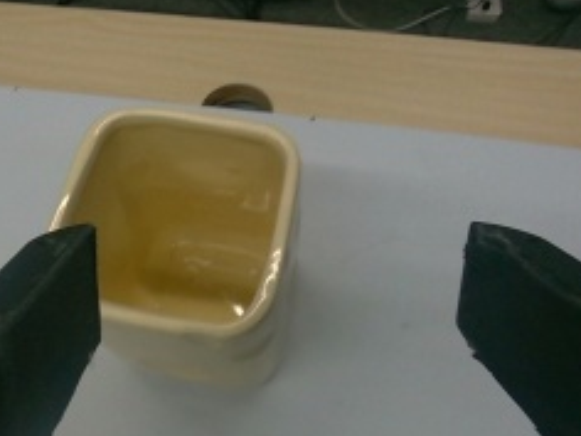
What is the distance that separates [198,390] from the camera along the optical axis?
25.8 cm

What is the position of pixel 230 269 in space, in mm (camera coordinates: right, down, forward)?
(-33, 28, 286)

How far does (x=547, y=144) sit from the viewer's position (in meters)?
0.351

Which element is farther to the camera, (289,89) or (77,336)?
(289,89)

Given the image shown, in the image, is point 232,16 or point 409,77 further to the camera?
point 232,16

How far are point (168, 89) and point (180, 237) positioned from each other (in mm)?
142

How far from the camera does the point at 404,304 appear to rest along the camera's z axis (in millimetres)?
280

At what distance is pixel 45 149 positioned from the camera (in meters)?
0.323

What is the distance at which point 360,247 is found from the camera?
29.4cm

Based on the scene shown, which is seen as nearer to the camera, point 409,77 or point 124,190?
point 124,190

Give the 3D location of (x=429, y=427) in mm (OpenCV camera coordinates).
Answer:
(63, 97, 254)

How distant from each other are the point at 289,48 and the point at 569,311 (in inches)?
13.44

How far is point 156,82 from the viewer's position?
37.5cm

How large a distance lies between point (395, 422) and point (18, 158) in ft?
0.867

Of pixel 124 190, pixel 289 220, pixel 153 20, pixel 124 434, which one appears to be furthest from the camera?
pixel 153 20

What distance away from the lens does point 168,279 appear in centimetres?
28.0

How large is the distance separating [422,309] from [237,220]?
0.104m

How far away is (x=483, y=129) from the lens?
1.167 feet

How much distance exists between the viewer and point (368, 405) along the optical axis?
0.257 meters

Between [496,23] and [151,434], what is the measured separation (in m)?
1.222

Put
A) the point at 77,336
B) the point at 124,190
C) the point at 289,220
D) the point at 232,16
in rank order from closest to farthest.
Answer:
1. the point at 77,336
2. the point at 289,220
3. the point at 124,190
4. the point at 232,16

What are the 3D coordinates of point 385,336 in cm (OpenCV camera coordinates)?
(4.6, 5.9, 27.2)

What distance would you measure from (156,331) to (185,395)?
10.7 cm
